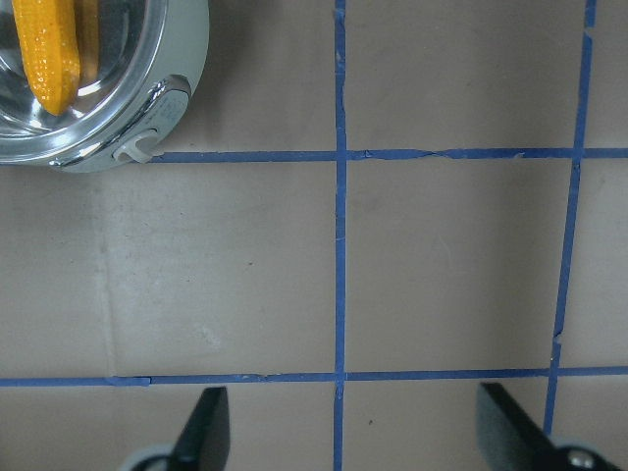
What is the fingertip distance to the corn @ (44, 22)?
35.9 cm

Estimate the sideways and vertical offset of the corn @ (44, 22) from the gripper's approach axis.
21.8 cm left, then 20.3 cm up

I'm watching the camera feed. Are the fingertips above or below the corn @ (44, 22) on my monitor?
below

